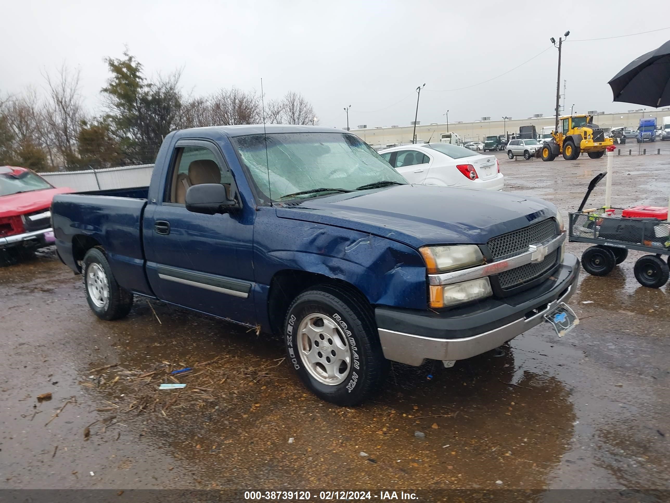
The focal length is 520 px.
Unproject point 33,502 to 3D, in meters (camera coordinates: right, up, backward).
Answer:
(-1.59, -1.32, -2.76)

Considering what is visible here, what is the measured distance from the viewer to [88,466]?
305 centimetres

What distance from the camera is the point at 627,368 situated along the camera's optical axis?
389 cm

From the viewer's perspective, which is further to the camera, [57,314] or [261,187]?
[57,314]

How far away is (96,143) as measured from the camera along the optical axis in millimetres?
21562

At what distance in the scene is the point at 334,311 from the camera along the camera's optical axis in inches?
130

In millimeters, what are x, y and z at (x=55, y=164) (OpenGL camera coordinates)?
(-12283, 3839, -23031)

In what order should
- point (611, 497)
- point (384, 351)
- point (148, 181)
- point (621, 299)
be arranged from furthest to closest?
point (148, 181) > point (621, 299) > point (384, 351) > point (611, 497)

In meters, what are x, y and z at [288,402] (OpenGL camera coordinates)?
(-0.32, -1.05, -3.66)

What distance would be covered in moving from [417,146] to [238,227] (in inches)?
327

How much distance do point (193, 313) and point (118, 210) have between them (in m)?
1.52

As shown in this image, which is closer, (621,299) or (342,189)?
(342,189)

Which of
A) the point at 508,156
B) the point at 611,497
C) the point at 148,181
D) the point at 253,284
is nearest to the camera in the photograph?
the point at 611,497

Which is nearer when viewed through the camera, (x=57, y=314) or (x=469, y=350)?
(x=469, y=350)

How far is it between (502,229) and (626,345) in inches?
75.7

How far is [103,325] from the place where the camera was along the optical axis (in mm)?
5578

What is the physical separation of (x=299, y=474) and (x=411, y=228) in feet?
4.99

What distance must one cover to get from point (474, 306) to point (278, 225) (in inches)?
55.1

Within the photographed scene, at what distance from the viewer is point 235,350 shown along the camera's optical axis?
467 cm

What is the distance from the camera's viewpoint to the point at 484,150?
194ft

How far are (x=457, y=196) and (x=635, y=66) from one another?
4440 millimetres

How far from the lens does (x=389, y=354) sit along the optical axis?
312 cm

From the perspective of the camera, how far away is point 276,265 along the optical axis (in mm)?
3602
